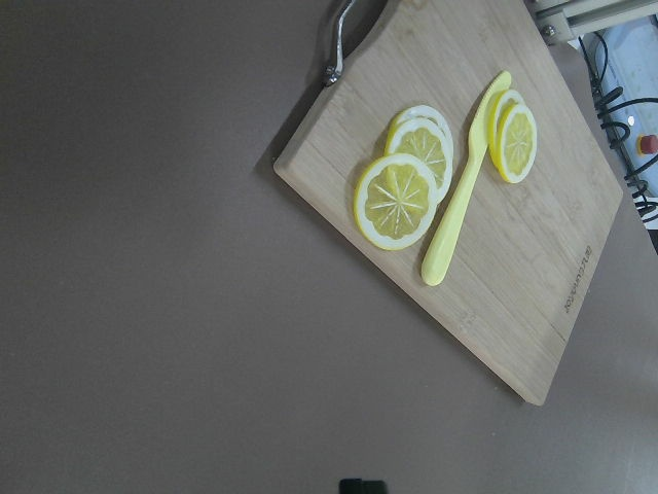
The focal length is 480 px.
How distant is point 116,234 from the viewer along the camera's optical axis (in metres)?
0.218

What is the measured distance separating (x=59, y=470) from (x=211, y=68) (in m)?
0.200

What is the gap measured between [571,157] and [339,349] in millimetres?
279

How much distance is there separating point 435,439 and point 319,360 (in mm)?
135

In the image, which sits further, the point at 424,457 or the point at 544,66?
the point at 544,66

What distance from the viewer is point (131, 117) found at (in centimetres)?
21.9

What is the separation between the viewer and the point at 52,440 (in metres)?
0.207

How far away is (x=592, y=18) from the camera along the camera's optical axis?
1.239 ft

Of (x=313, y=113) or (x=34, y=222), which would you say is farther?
(x=313, y=113)

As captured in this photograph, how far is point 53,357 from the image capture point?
0.674 ft

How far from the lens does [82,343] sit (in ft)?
0.695

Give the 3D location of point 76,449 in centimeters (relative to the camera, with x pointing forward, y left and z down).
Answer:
(21.3, 11.3, 8.9)

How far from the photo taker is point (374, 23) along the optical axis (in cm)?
29.9

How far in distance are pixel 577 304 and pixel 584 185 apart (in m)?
0.110

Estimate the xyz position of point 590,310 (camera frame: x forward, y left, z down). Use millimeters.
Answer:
(502, -274, 64)

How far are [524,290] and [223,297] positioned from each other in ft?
0.843

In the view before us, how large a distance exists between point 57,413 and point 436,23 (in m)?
0.305

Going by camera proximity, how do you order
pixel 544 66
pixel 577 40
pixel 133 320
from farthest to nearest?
1. pixel 577 40
2. pixel 544 66
3. pixel 133 320

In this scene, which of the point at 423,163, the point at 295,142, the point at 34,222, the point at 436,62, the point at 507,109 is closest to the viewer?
the point at 34,222

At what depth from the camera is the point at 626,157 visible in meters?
0.691

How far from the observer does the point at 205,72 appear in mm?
238

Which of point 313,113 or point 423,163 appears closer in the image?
point 313,113

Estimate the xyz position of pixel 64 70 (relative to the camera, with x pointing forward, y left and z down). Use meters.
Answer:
(0.202, 0.112, -0.076)
